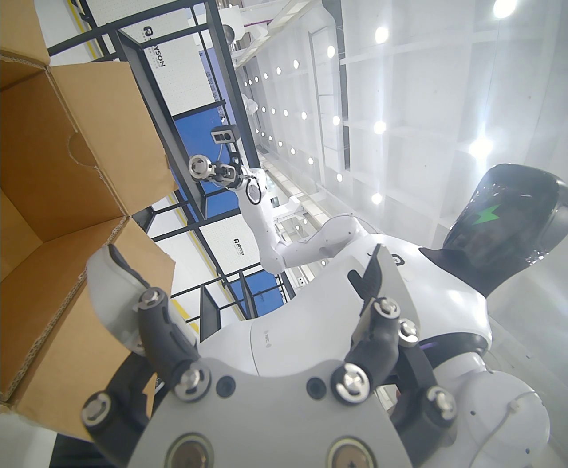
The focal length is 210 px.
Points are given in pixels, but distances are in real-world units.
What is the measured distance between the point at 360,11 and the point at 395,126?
2048 mm

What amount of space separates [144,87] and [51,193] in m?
0.707

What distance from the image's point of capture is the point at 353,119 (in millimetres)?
4608

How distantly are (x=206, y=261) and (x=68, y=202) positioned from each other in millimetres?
3260

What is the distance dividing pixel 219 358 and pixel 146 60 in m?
1.219

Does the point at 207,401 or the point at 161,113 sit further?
the point at 161,113

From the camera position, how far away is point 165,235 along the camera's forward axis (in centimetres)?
104.0

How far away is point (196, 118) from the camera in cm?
256.8

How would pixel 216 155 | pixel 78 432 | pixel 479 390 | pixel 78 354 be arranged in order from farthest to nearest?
pixel 216 155 → pixel 479 390 → pixel 78 354 → pixel 78 432

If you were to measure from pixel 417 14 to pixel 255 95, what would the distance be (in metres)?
5.231

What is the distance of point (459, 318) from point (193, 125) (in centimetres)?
302.5

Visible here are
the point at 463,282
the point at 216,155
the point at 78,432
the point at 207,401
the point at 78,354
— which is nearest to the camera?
the point at 207,401

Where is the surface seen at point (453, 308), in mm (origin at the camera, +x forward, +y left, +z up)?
(334, -299, -117)

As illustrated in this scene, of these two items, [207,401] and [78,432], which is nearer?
[207,401]

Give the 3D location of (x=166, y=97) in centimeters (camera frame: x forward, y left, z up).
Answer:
(237.3, 121.1, 162.0)

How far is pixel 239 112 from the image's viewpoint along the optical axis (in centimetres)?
85.4

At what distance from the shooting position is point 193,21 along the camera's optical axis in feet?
7.190

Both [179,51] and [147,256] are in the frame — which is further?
[179,51]

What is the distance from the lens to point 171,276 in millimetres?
387

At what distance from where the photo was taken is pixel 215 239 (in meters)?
3.461

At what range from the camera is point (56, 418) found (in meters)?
0.127

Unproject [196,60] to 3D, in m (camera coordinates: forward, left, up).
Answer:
(2.248, 0.826, 1.963)

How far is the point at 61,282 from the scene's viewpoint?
218mm
